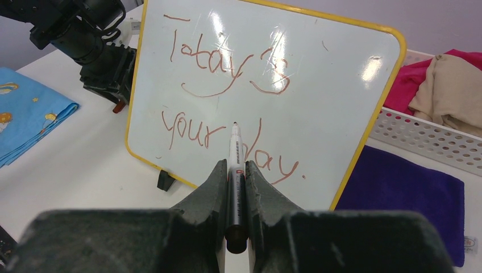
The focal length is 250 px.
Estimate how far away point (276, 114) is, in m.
0.310
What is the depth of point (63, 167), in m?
0.445
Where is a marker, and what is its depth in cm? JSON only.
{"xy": [236, 224], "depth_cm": 9.8}
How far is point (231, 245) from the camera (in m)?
0.096
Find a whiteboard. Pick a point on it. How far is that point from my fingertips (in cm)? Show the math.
Where the fingertips would meet: at (237, 165), depth: about 15.0 cm
Whiteboard: at (273, 66), depth: about 30.1 cm
Forward = object depth - fingertip depth = 30.1 - 15.0 = 15.1 cm
Right of the fingertips: about 4.3 cm
Down from the fingertips: about -10.3 cm
Straight-line distance = sqrt(forward^2 + right^2 + down^2) = sqrt(15.1^2 + 4.3^2 + (-10.3)^2) = 18.8 cm
